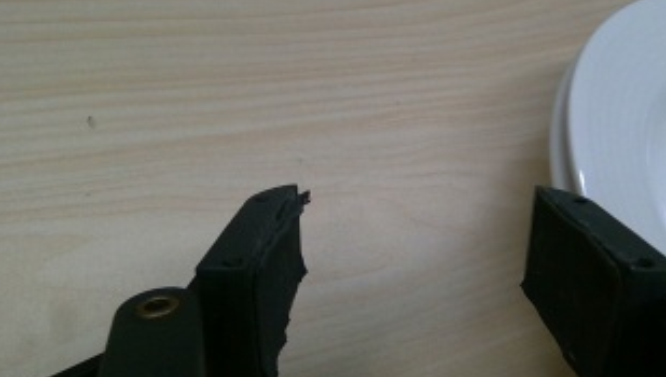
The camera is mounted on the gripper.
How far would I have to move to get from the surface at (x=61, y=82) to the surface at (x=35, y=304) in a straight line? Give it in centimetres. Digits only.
8.3
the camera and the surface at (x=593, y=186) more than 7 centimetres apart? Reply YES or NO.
YES.
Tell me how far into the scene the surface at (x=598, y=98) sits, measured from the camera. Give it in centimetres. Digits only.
13.5
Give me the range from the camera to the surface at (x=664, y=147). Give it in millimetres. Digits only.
158
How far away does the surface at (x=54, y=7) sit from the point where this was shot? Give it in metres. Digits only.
0.196
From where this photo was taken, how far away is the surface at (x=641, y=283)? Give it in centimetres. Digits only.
6.6
